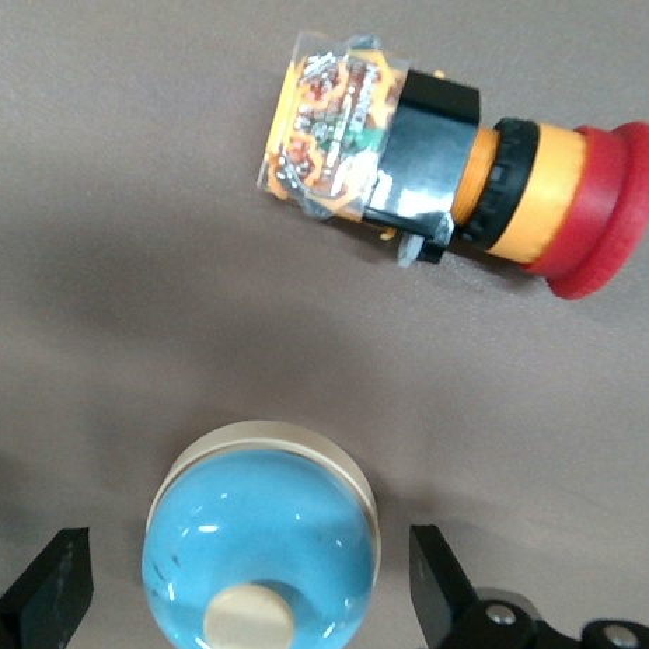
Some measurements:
To center the red emergency-stop button located at 464,184 on the tool axis, the gripper moves 1.9 inches to the right and 3.8 inches up.
The gap from the gripper tips to the blue bell located at 261,562 is around 1.8 inches.
